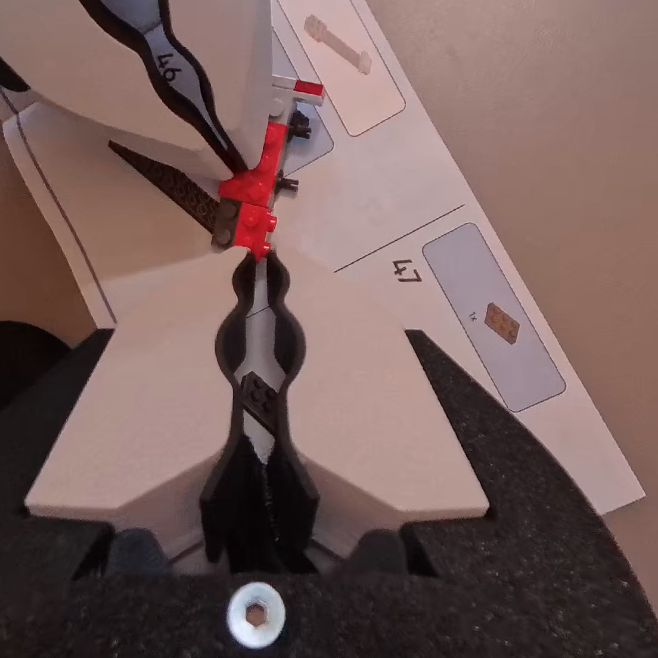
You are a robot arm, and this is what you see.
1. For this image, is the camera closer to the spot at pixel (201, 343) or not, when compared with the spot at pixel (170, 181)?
yes
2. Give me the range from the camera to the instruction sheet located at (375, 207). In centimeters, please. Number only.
14.9
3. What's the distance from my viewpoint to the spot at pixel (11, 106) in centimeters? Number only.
15.0
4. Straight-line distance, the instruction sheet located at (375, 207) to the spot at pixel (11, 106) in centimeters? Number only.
13.2
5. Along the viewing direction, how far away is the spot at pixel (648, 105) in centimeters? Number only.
14.4
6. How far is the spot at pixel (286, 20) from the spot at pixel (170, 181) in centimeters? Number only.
6.4
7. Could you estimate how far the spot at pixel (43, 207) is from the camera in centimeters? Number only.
15.2
